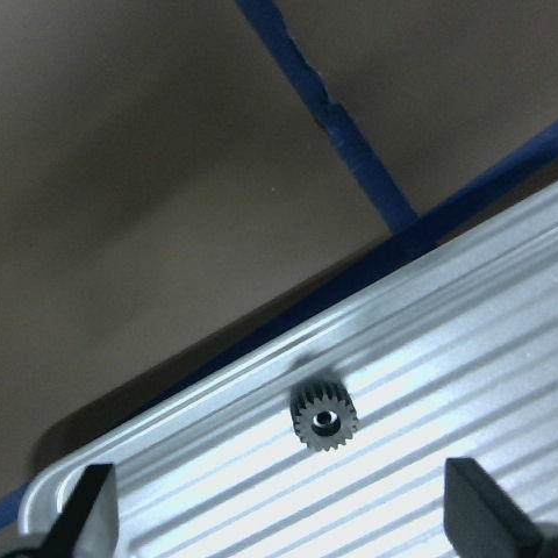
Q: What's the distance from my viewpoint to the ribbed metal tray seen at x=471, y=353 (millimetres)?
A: Roughly 184 millimetres
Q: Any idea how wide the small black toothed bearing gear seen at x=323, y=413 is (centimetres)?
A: Roughly 2.0 centimetres
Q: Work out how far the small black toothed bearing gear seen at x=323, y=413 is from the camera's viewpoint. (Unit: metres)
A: Roughly 0.183 metres
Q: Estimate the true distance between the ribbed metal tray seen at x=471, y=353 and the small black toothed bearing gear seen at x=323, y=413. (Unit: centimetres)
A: Roughly 5.5 centimetres
